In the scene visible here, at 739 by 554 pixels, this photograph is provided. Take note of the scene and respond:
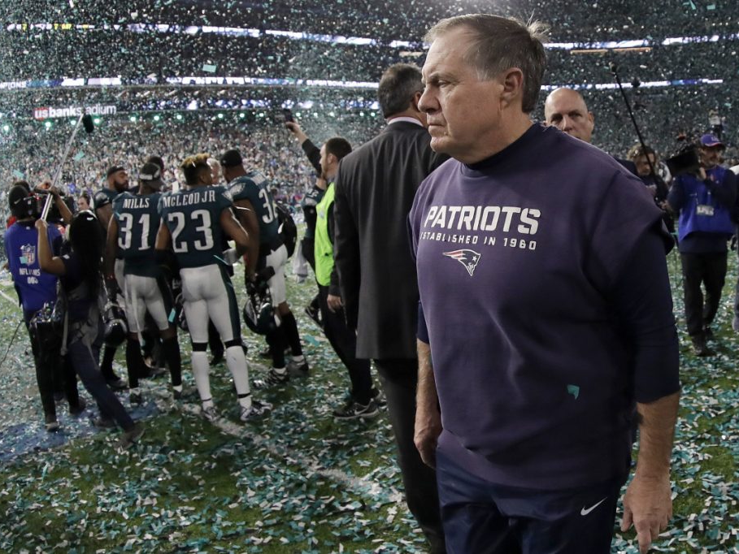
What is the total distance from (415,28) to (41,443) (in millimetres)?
26584

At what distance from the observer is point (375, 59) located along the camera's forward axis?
30.9 m

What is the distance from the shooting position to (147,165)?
5845mm

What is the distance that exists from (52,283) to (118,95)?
71.7ft

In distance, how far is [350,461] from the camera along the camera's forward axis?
179 inches

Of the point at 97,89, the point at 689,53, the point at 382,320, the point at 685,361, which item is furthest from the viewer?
the point at 689,53

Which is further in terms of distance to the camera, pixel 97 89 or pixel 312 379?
pixel 97 89

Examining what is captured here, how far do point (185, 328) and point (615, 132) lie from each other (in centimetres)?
3439

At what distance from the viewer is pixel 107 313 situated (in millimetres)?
5910

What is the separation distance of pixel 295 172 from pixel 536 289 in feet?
93.0

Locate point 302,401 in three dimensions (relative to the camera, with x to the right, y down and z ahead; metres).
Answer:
(-0.54, 0.99, 5.80)

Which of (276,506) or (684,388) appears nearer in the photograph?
(276,506)

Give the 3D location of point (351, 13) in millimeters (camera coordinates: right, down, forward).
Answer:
(-640, -9429, 26092)

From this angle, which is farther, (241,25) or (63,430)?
(241,25)

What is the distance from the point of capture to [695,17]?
105ft

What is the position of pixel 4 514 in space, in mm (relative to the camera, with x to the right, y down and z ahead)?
(-2141, 1394, 4273)

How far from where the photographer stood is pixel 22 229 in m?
5.58

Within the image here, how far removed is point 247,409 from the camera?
5500 millimetres

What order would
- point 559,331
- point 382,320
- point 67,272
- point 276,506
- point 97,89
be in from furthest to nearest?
point 97,89 > point 67,272 > point 276,506 > point 382,320 > point 559,331

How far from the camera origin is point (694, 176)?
6.10 meters

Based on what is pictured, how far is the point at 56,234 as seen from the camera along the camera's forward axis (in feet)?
18.2

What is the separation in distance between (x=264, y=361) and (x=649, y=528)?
5797 millimetres

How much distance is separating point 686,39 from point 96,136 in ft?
87.1
